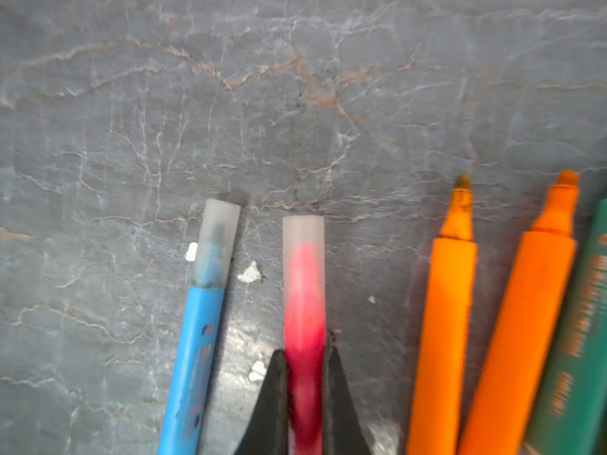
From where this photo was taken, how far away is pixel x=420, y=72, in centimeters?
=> about 11.6 cm
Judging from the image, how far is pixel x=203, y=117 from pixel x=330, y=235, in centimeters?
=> about 8.4 cm
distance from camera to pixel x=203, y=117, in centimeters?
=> about 12.8 cm
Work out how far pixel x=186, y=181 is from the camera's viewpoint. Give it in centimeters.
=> about 12.7 cm
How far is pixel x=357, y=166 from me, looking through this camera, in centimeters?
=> about 11.7 cm
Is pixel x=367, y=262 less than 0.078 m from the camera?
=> no
